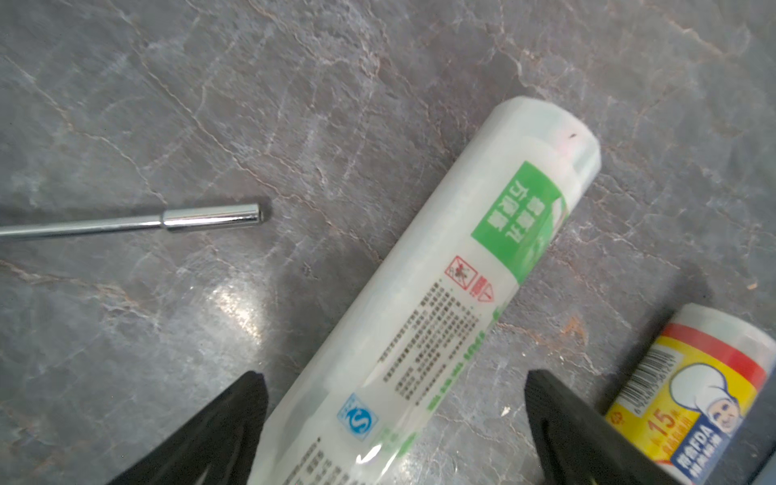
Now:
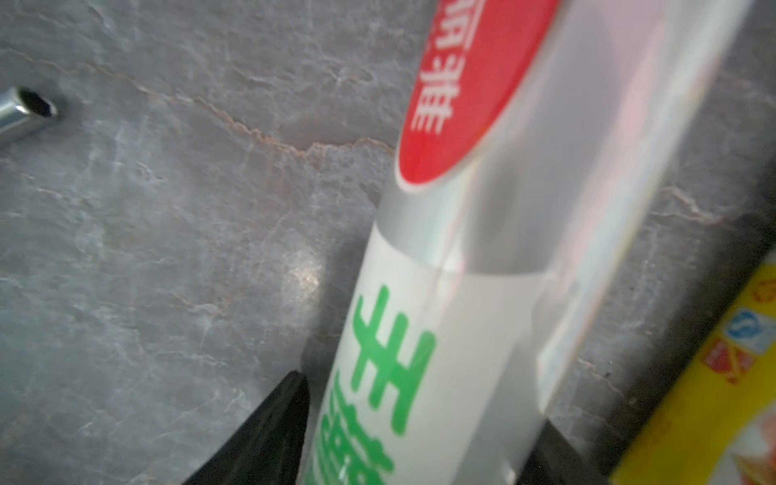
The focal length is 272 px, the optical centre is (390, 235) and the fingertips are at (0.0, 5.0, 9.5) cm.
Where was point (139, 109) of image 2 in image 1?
[320, 232]
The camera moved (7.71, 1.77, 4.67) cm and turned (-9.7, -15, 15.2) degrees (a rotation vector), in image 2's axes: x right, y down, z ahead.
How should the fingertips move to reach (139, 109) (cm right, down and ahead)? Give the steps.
Same point in image 1: (320, 232)
Lens distortion: small
With the camera's turn undone = (320, 232) rotated by (9.7, 15, -15.2) degrees = (387, 195)
Disparity in x = 387 - 139 = 248 px
Pixels from centre = 387 - 390 = -3 px
Depth = (focal length · move right - pixels from centre · move ahead) / disparity = (272 · 7.71 - (-3) · 4.67) / 248 = (2097.12 - (-14.01)) / 248 = 2111.13 / 248 = 8.5 cm
Right of the camera ≈ -7.9 cm
Down from the camera ≈ -3.7 cm
From the fingertips = (right, down, depth) - fingertips = (-7.9, -3.7, 8.5) - (0.0, 5.0, 9.5) = (-7.9, -8.7, -1.0) cm
Between the fingers? no
